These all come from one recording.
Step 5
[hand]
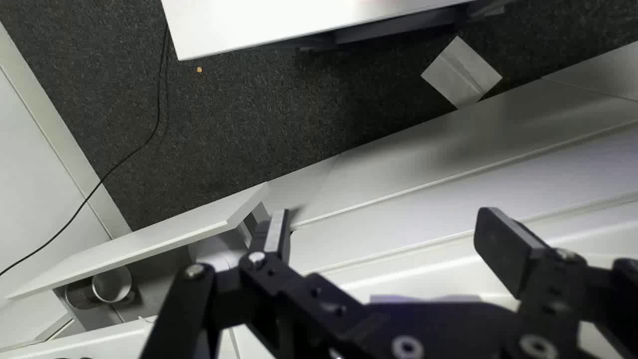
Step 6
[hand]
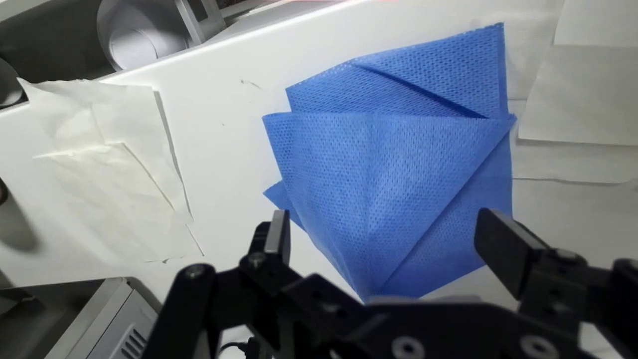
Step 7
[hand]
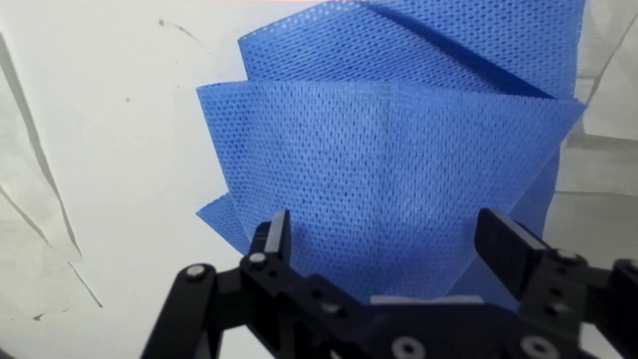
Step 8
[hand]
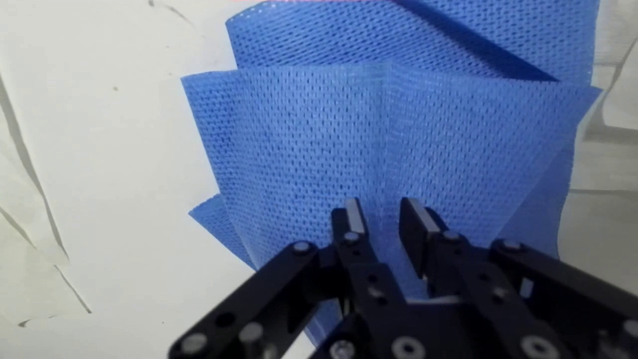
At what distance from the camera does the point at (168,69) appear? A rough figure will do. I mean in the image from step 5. 138 centimetres
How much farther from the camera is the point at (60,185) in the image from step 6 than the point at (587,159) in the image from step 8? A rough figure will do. 22 centimetres
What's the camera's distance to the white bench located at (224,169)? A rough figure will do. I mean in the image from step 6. 40 centimetres
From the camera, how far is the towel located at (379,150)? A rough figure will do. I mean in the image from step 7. 18 centimetres
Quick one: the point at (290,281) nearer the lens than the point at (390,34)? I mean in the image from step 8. yes
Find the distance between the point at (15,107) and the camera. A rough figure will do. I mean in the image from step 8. 21 centimetres
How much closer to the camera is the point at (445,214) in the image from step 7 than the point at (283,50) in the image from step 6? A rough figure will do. 13 centimetres
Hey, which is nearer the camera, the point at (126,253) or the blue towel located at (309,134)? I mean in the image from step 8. the blue towel located at (309,134)
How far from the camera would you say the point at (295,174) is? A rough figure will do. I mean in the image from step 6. 35 centimetres
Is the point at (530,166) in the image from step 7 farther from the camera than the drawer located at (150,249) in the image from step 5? no
